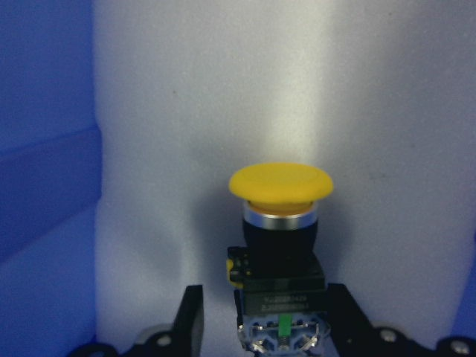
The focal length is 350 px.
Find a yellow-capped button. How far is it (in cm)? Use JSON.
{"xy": [277, 187], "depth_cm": 13.4}
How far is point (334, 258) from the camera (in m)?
0.17
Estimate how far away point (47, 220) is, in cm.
12.8
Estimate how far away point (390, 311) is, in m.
0.17
